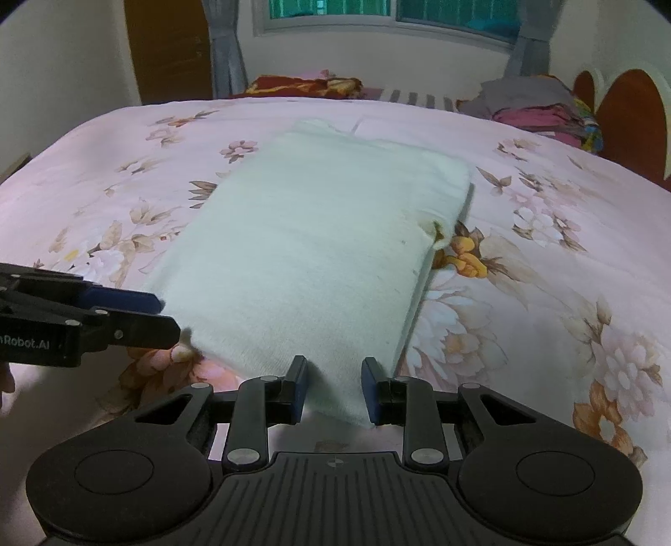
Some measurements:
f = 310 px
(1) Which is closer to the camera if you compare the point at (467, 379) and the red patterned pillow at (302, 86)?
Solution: point at (467, 379)
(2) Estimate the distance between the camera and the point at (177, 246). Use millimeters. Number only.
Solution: 223
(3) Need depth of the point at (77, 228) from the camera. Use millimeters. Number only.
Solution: 273
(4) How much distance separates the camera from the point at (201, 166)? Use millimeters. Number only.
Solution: 337
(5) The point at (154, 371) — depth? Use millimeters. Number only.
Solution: 173
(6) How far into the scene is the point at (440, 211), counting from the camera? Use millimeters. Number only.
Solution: 232
